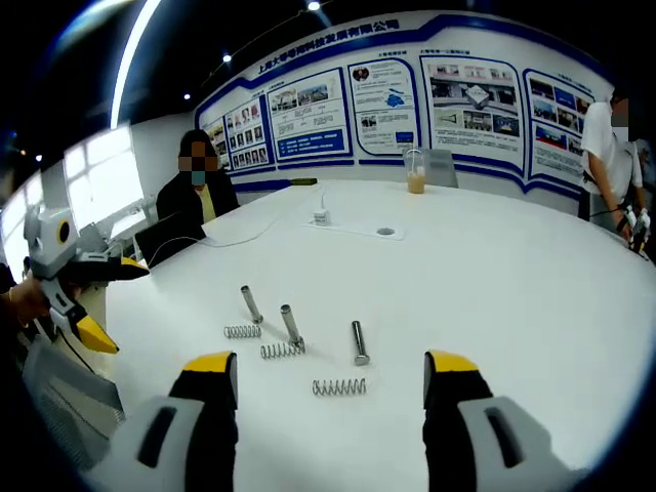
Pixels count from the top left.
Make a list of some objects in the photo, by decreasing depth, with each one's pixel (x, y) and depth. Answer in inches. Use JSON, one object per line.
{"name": "gray mesh chair", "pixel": [440, 165], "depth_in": 57.6}
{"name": "white plug adapter", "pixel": [322, 216], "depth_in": 21.4}
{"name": "black laptop", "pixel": [158, 243], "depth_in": 19.3}
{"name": "metal pin", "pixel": [257, 318], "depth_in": 10.9}
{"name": "metal spring", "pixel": [244, 331], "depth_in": 10.4}
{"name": "metal pin", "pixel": [295, 339], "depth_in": 9.4}
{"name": "metal spring", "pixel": [276, 350], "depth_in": 9.3}
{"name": "metal pin", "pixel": [361, 359], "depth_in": 8.0}
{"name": "metal spring", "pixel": [337, 386], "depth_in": 7.4}

